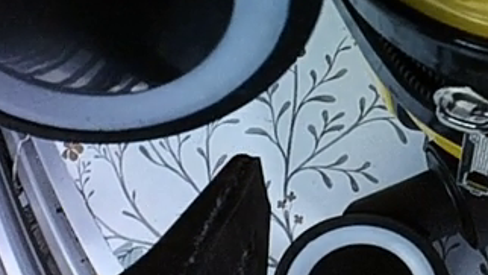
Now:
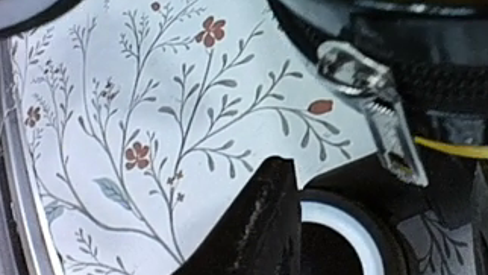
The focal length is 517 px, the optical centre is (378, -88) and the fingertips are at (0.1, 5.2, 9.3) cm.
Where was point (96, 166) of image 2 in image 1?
[178, 198]
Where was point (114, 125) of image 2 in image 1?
[191, 152]
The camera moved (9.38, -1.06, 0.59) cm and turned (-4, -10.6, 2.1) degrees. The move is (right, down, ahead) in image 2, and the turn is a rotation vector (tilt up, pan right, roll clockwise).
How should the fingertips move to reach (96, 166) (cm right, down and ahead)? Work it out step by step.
Match in image 1: (178, 198)
Lens distortion: too large to triangulate
Depth ≈ 21.0 cm
Right of the camera ≈ -14.1 cm
Down from the camera ≈ 12.6 cm
From the fingertips = (right, down, depth) − fingertips = (-14.1, 12.6, 21.0) − (0.1, 5.2, 9.3) = (-14.2, 7.4, 11.7) cm
Between the fingers? no
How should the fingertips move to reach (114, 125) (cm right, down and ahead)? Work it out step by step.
Match in image 1: (191, 152)
Lens distortion: too large to triangulate
Depth ≈ 22.7 cm
Right of the camera ≈ -13.6 cm
Down from the camera ≈ 10.9 cm
From the fingertips = (right, down, depth) − fingertips = (-13.6, 10.9, 22.7) − (0.1, 5.2, 9.3) = (-13.7, 5.7, 13.4) cm
Between the fingers? no
